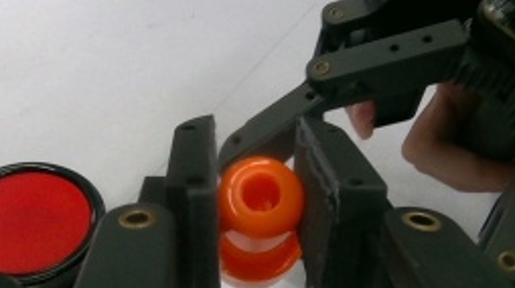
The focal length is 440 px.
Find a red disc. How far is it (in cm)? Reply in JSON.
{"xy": [27, 213], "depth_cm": 20.0}
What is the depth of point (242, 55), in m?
0.330
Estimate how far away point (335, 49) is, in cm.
15.5
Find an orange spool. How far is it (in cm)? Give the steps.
Position in the image: (258, 187)
Opposite edges: (261, 159), (261, 286)
Span in pixels = 286 - 159 = 127 px
Real span ≈ 3.1 cm
Distance from the camera = focal length · real span / span in pixels = 440 · 3.1 / 127 = 10.7 cm
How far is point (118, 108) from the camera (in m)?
0.270
